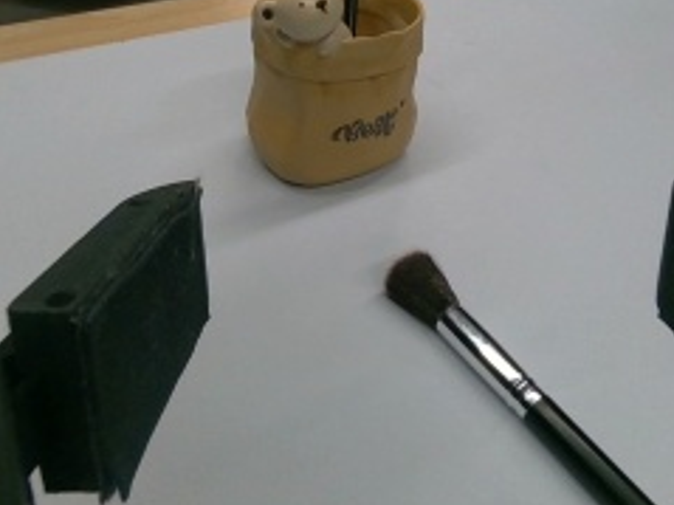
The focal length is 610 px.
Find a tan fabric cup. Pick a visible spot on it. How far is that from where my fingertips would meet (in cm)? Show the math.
Where the fingertips would meet: pixel (423, 220), depth ≈ 11.4 cm
Tan fabric cup: pixel (331, 114), depth ≈ 27.0 cm
Forward = object depth - fingertip depth = 27.0 - 11.4 = 15.6 cm
Right of the fingertips ≈ -2.7 cm
Down from the fingertips ≈ -3.6 cm
Straight-line distance = √(forward² + right² + down²) = √(15.6² + (-2.7)² + (-3.6)²) = 16.2 cm
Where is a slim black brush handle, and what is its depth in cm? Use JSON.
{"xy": [587, 461], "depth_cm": 19.3}
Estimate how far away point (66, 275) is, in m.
0.070
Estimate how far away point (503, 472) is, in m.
0.198
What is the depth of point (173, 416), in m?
0.206
